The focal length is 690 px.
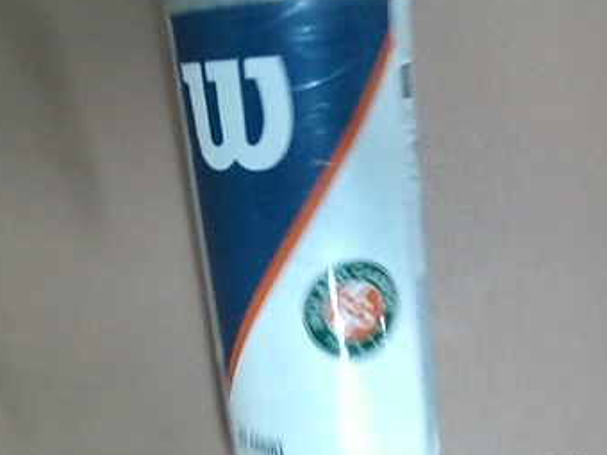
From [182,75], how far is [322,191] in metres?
0.05

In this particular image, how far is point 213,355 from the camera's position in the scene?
0.27 meters

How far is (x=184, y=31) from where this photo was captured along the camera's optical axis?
7.21 inches

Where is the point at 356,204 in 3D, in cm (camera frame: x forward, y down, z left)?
(17.8, -0.6, -1.4)

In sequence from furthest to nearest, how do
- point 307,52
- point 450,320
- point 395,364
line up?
point 450,320, point 395,364, point 307,52

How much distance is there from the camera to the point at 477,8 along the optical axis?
24.0 cm

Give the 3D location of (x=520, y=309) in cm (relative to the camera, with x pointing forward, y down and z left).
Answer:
(27.5, 3.4, -8.9)

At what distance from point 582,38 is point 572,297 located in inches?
4.06

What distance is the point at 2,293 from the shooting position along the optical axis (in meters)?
0.27

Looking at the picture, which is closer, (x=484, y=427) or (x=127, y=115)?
(x=127, y=115)

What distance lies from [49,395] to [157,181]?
96 millimetres

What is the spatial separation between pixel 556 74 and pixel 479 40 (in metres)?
0.03

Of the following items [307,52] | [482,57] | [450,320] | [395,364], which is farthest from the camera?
[450,320]

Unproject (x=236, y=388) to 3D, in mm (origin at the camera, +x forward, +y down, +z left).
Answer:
(203, 46, 19)

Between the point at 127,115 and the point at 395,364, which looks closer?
the point at 395,364

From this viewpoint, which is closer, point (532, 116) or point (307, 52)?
point (307, 52)

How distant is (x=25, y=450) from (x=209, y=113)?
176 mm

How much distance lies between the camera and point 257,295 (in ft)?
0.62

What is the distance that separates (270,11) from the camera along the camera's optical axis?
0.17 metres

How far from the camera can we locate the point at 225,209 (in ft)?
0.62

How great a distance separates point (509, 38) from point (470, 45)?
15mm

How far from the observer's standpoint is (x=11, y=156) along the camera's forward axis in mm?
253

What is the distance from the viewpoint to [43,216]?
25.9 centimetres
